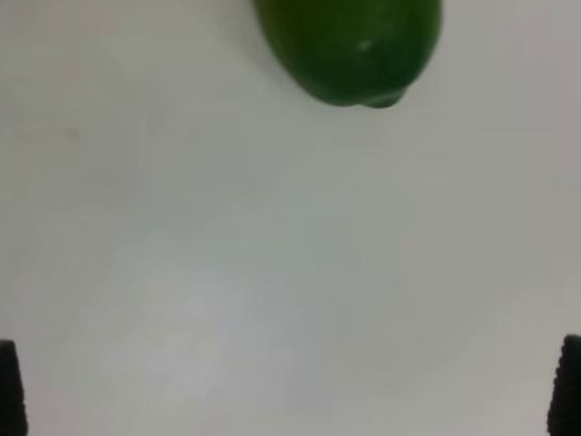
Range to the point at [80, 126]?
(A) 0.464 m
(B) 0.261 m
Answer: (B)
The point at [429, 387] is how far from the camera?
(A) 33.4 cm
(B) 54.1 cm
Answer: (A)
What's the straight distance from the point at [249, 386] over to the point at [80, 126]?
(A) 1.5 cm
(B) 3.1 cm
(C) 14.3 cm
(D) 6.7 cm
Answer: (C)
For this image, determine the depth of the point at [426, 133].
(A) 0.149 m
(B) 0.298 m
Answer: (B)
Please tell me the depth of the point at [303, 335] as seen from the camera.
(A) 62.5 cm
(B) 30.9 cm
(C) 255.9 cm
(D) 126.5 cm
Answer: (B)
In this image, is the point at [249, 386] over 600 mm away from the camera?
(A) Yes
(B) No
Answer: (B)
